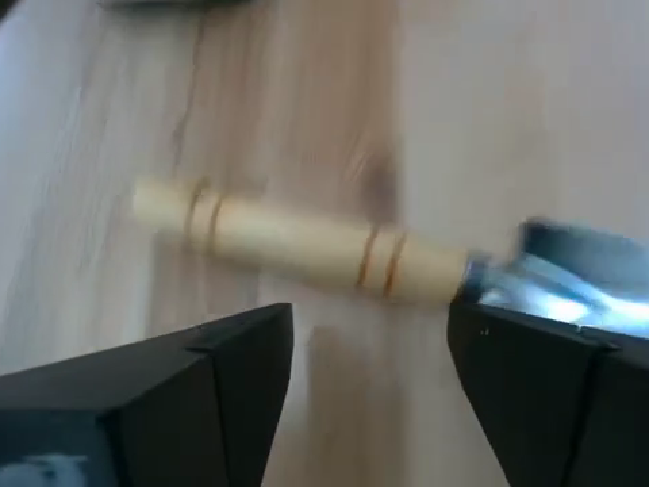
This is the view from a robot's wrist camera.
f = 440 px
Along the camera's viewing axis, the trowel at <441, 268> is 11 centimetres out.
The z-distance from the camera to the point at <299, 254> is 12 centimetres.
The estimated depth of the point at <95, 30> from the camera is 18 centimetres.
The estimated depth of the point at <503, 35> from the camera is 14 centimetres.
